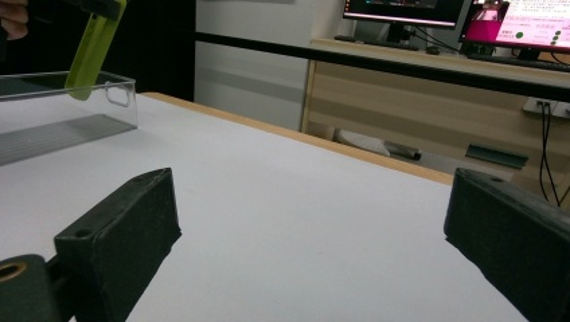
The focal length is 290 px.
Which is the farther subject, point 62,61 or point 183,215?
point 62,61

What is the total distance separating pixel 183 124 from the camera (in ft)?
1.616

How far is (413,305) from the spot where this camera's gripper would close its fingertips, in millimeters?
162

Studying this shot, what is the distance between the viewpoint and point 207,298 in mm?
197

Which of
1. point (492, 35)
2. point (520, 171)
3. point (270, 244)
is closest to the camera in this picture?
point (270, 244)

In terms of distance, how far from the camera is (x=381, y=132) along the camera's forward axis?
1483 mm

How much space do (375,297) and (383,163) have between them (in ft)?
1.003

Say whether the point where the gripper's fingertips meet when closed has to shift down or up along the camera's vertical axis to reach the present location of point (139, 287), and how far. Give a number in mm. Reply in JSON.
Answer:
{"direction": "down", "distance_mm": 24}

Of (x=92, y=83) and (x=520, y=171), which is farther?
(x=520, y=171)

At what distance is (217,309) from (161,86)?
146.8cm

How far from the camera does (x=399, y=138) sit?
144.8cm

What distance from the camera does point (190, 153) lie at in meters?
0.393

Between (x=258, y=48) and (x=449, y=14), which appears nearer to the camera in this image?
(x=258, y=48)

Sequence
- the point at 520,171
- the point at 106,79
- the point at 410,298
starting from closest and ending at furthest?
the point at 410,298, the point at 106,79, the point at 520,171

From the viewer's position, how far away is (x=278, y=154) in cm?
42.2

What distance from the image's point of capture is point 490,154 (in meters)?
1.280

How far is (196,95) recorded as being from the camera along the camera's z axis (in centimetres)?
190.5

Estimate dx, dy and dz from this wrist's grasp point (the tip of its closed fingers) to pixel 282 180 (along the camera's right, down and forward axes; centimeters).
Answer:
(-1.1, 1.8, 24.3)

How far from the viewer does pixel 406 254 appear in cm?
25.8

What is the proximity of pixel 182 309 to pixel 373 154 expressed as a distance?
41.1 cm

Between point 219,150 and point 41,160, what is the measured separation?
0.676ft

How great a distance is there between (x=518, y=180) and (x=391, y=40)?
1.008 metres

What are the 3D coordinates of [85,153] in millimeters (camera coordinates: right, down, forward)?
(-247, -8, 360)

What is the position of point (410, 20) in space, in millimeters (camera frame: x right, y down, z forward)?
(685, -760, 1577)

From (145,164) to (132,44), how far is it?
1167 mm

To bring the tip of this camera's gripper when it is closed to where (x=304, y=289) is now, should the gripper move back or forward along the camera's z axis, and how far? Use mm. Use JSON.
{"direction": "forward", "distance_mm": 100}

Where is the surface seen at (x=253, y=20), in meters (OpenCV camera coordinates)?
(-0.164, -0.740, 1.541)
